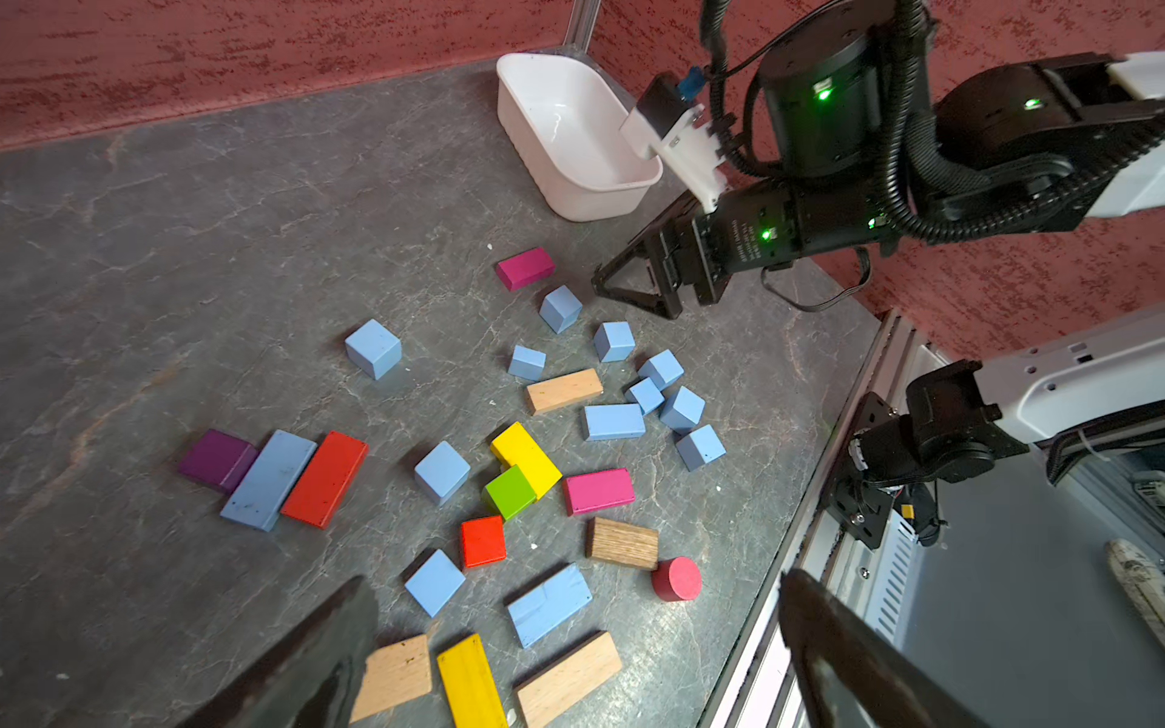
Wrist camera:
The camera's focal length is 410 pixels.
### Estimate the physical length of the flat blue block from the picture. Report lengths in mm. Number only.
60

